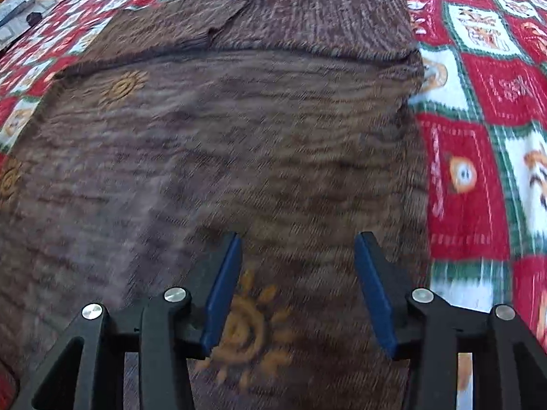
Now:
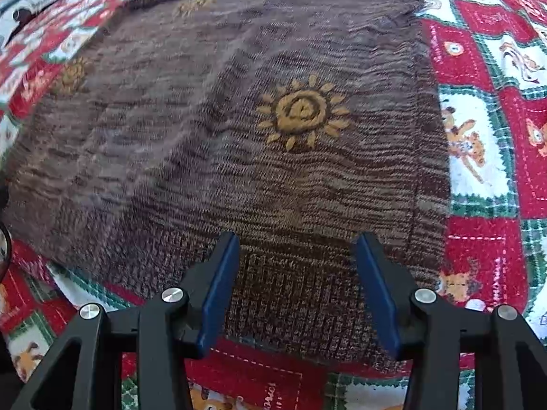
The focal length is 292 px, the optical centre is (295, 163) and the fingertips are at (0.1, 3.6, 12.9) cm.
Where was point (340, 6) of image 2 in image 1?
[301, 98]
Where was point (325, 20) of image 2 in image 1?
[276, 135]
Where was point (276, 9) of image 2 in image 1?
[213, 109]
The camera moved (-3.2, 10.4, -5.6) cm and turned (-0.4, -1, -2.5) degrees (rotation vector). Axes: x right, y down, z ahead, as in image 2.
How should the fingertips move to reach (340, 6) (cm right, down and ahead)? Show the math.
In image 1: (301, 98)
Lens distortion: too large to triangulate
Estimated depth ≈ 24.2 cm
Right of the camera ≈ 4.1 cm
Down from the camera ≈ -14.6 cm
Offset = (right, down, depth) - fingertips = (4.1, -14.6, 24.2) - (0.1, 3.6, 12.9) = (4.0, -18.2, 11.3) cm
Between the fingers? no
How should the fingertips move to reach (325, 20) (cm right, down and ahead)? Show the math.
In image 1: (276, 135)
Lens distortion: too large to triangulate
Estimated depth ≈ 22.6 cm
Right of the camera ≈ 2.5 cm
Down from the camera ≈ -12.1 cm
Offset = (right, down, depth) - fingertips = (2.5, -12.1, 22.6) - (0.1, 3.6, 12.9) = (2.4, -15.7, 9.7) cm
Between the fingers? no
